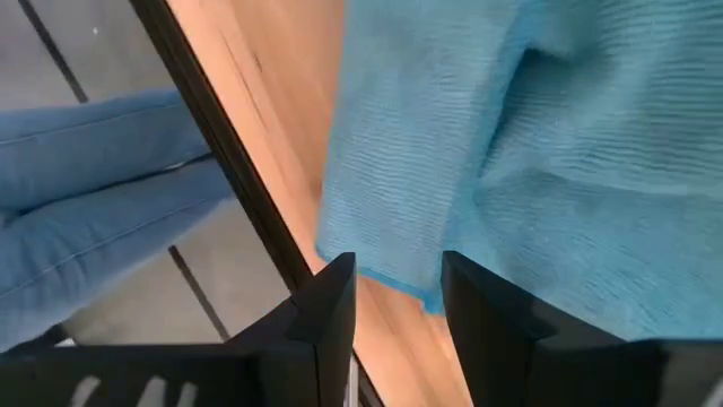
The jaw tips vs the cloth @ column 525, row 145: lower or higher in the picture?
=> Lower
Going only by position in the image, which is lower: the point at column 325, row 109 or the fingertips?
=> The fingertips
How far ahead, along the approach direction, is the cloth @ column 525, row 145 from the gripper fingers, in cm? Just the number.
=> 2.3
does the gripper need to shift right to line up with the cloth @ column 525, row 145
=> Yes
